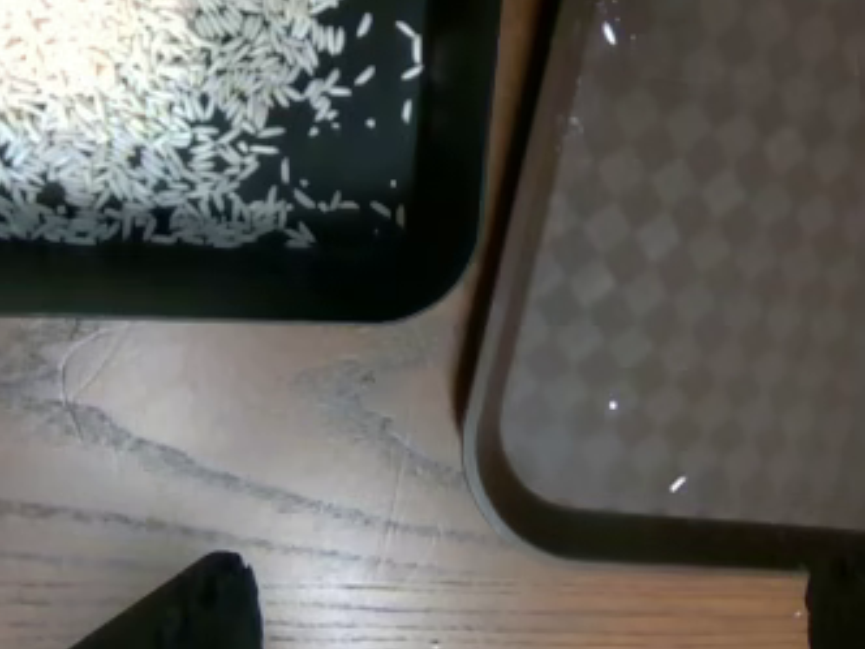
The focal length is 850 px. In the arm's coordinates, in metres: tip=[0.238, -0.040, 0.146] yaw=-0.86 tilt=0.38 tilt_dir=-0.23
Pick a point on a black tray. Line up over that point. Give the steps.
Black tray: pixel (373, 277)
Where the gripper would land: (378, 335)
Gap right in the image ≈ 0.002 m
Gap up in the image ≈ 0.007 m
Image right, in the arm's axes = (cos(yaw), sin(yaw)) = (cos(-0.86), sin(-0.86)) = (0.652, -0.758)
Image up, in the arm's axes = (-sin(yaw), cos(yaw)) = (0.758, 0.652)
Move = gap right × image right + gap up × image up = 0.002 × (0.652, -0.758) + 0.007 × (0.758, 0.652) = (0.007, 0.003) m
Goal = tip + move = (0.238, -0.040) + (0.007, 0.003) = (0.245, -0.037) m
Length of the move = √(0.007² + 0.003²) = 0.008 m
Already lined up (within 0.02 m)? 0.008 < 0.02, so yes
